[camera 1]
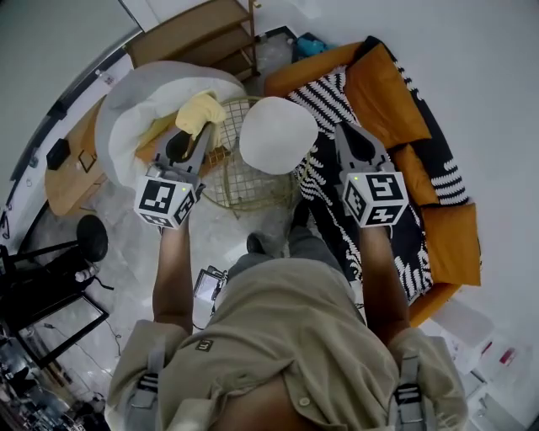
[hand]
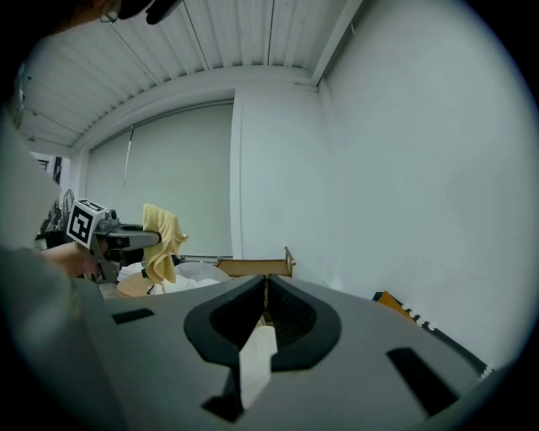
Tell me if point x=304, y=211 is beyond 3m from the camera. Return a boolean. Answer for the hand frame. false
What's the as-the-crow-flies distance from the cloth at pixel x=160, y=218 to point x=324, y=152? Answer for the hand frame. distance from the cloth at pixel x=160, y=218 to point x=324, y=152 is roughly 1.47m
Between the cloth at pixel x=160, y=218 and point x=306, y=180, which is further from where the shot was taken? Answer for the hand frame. As for point x=306, y=180 and the cloth at pixel x=160, y=218, the farther away is point x=306, y=180.
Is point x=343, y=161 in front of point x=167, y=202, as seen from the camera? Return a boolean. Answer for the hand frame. true
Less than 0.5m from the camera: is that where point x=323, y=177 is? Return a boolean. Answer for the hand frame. false
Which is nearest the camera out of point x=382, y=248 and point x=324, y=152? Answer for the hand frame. Of point x=382, y=248 and point x=324, y=152, the camera is closer to point x=382, y=248.
